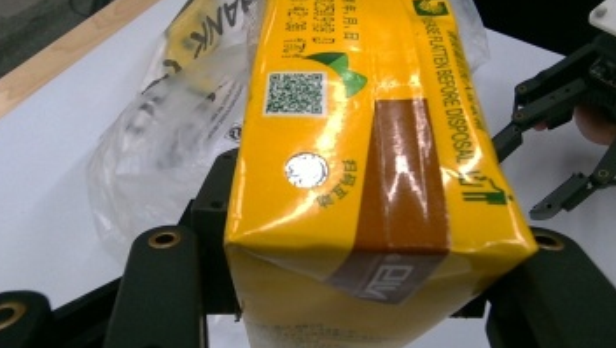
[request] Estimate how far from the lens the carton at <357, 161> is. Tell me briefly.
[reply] Around 0.065 m.
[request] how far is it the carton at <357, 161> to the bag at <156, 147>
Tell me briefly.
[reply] About 0.229 m.
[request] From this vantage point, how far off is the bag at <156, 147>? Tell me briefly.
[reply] That's 0.263 m.
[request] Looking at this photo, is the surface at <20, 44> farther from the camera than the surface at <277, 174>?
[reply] yes
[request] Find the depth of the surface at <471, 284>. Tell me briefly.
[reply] Approximately 0.068 m.
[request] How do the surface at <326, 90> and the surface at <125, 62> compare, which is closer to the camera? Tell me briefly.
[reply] Looks like the surface at <326, 90>.
